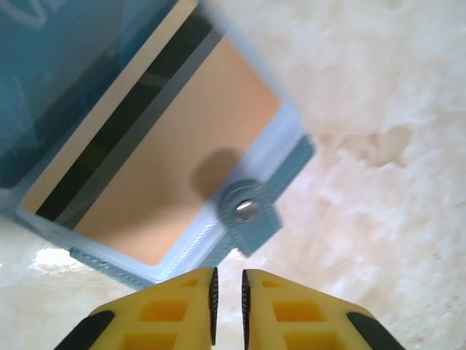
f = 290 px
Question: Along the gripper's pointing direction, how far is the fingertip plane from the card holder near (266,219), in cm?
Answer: Roughly 3 cm.

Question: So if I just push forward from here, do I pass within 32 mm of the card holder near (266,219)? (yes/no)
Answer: Yes.

